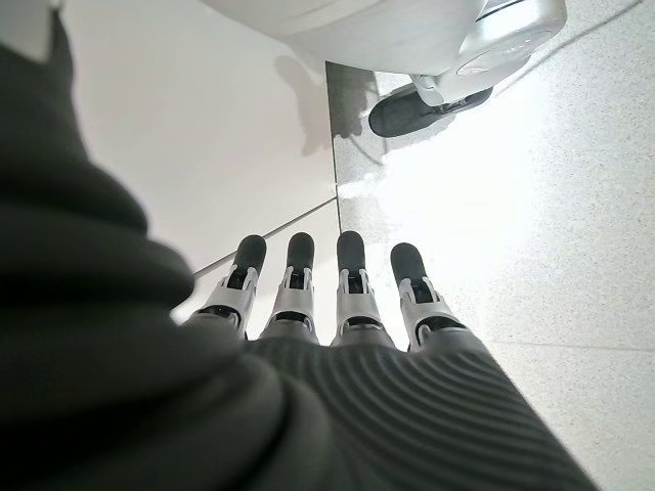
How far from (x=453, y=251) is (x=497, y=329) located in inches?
6.65

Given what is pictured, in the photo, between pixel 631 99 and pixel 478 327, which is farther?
pixel 478 327

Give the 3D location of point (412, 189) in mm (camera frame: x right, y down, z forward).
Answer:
(200, -104, 549)

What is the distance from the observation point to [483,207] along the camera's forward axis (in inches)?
20.42

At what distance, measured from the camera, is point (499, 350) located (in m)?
0.571

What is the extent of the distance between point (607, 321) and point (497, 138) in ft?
1.168

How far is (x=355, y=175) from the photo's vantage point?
0.574 m

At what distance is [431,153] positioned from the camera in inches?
20.57

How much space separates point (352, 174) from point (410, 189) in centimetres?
10.9

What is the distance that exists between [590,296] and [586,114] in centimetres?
28.8

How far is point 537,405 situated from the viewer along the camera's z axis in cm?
57.1

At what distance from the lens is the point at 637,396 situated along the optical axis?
51.2 cm

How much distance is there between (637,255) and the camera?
46.1 centimetres

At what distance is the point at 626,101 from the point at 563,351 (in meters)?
0.407

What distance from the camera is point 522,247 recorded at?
1.690ft

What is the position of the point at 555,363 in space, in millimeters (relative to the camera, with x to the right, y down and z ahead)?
(454, 208, 543)

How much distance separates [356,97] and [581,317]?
535mm

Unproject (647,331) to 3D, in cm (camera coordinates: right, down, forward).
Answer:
(56.5, 13.8, 48.2)

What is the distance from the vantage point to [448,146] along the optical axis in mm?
511
